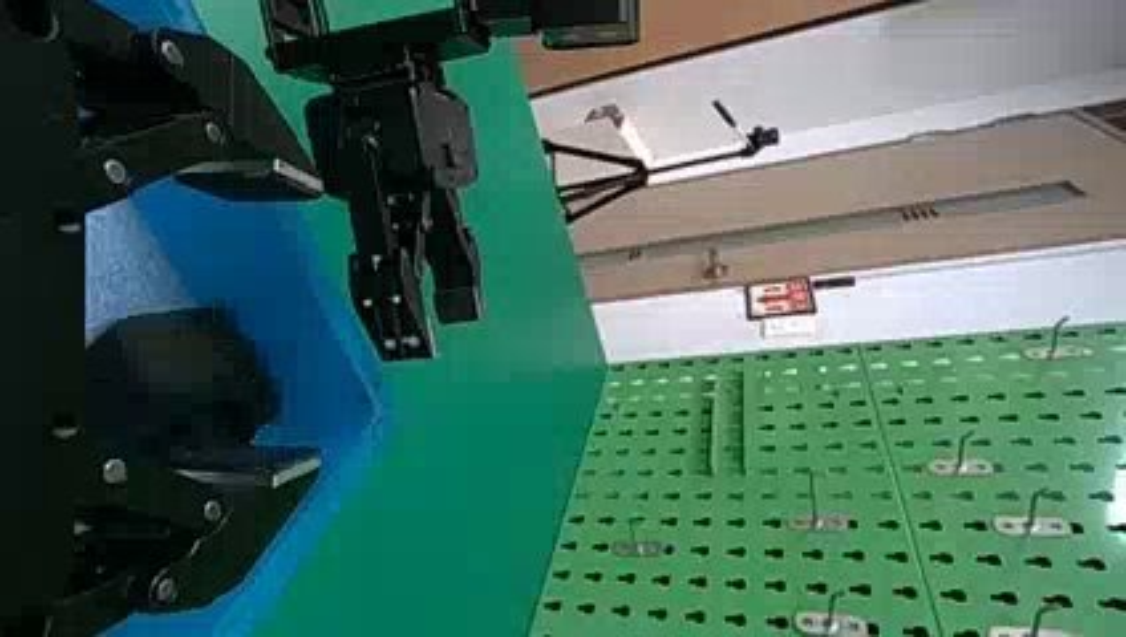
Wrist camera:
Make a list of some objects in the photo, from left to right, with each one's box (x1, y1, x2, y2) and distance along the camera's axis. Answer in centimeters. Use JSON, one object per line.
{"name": "green pegboard", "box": [534, 326, 1126, 637], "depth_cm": 78.2}
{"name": "metal pegboard hook", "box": [613, 518, 667, 557], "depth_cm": 84.6}
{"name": "red sign", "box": [746, 279, 815, 321], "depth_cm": 150.2}
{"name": "metal pegboard hook", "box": [791, 467, 852, 533], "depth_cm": 80.1}
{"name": "metal pegboard hook", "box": [929, 430, 996, 478], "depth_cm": 80.8}
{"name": "metal pegboard hook", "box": [993, 488, 1073, 539], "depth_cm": 70.9}
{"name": "metal pegboard hook", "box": [1025, 316, 1091, 361], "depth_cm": 94.1}

